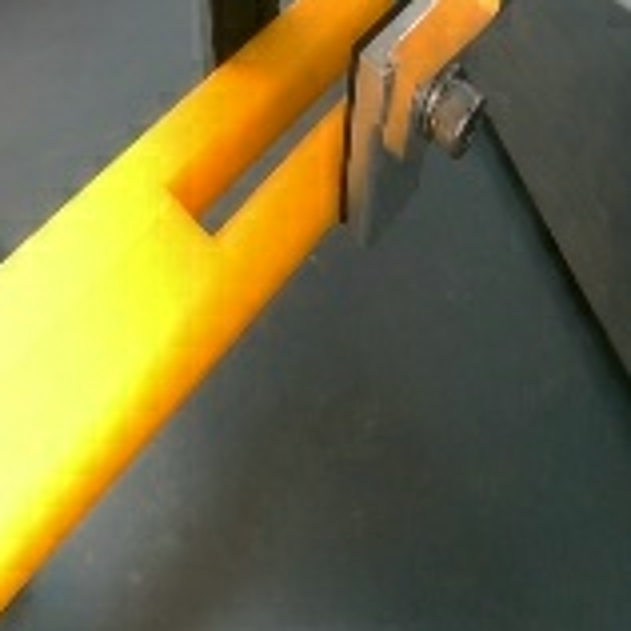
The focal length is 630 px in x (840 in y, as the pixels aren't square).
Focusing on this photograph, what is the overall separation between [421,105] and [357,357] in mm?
119

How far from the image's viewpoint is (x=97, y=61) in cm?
27.9

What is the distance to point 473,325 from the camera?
0.773 feet

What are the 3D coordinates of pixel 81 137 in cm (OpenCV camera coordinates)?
(-10.1, -5.8, 26.1)

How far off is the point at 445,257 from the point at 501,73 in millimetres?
68

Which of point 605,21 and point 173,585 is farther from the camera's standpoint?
point 605,21

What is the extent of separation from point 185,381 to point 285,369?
0.339 ft

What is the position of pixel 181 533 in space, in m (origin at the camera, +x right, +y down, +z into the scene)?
(-0.043, 0.052, 0.200)

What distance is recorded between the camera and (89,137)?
0.261m

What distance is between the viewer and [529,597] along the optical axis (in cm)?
20.0

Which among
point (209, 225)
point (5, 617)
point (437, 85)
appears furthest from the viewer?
point (209, 225)

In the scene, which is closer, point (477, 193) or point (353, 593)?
point (353, 593)

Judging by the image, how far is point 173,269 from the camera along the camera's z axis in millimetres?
124

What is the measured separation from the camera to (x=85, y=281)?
12.1cm

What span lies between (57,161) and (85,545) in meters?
0.124

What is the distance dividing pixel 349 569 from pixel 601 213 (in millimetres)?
132

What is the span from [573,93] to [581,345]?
73 mm

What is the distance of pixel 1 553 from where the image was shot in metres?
0.101

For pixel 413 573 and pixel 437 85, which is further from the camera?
pixel 413 573

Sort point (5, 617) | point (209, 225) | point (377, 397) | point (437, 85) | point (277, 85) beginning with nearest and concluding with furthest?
point (437, 85) < point (277, 85) < point (5, 617) < point (377, 397) < point (209, 225)

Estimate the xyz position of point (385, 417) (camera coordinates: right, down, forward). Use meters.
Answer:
(0.024, 0.026, 0.220)

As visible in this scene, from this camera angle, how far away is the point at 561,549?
0.676 feet

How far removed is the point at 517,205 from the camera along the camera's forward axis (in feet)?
0.848
